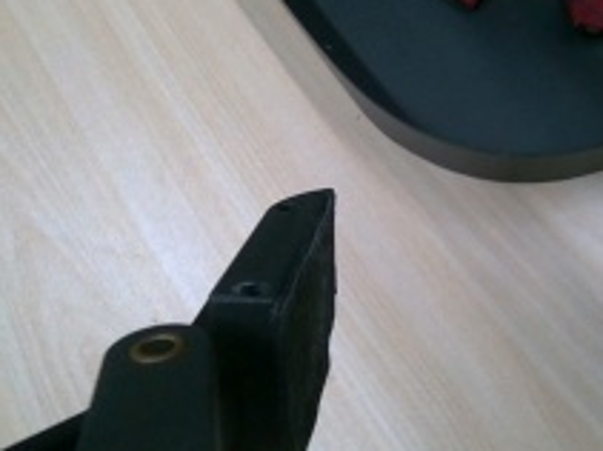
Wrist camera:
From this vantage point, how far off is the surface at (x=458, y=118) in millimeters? 209mm
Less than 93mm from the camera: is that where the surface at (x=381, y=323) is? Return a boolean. false
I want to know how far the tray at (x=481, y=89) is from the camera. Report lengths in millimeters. 209mm
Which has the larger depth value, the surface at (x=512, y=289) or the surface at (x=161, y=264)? the surface at (x=161, y=264)
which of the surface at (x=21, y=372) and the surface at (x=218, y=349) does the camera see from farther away the surface at (x=21, y=372)
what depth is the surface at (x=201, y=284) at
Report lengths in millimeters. 224mm
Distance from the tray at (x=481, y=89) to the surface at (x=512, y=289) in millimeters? 70mm
